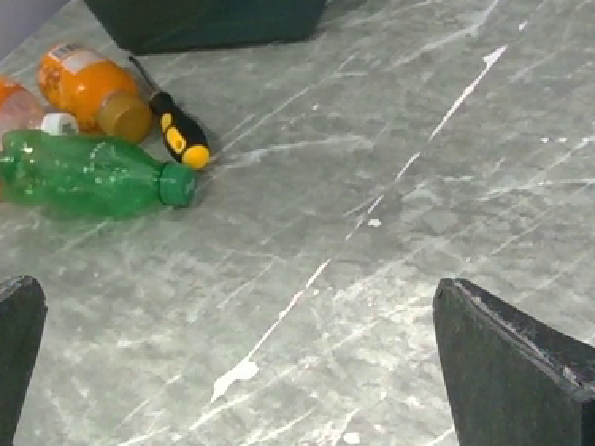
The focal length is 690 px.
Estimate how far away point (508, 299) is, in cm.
38.6
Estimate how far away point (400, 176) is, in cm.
46.6
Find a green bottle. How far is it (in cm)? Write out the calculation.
Pixel: (76, 173)
Opposite edges: (88, 214), (96, 137)
Size in the image = sqrt((96 - 88)**2 + (214 - 137)**2) = 77 px
True size ~ 5.9 cm
Depth = focal length * true size / size in the image = 690 * 5.9 / 77 = 52.9 cm
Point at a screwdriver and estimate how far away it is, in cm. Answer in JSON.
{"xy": [184, 137], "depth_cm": 52.6}
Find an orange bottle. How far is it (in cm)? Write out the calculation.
Pixel: (86, 86)
Opposite edges: (75, 118), (121, 66)
Size in the image = sqrt((121 - 75)**2 + (118 - 66)**2) = 69 px
True size ~ 5.9 cm
Depth = focal length * true size / size in the image = 690 * 5.9 / 69 = 59.0 cm
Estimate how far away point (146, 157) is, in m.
0.52
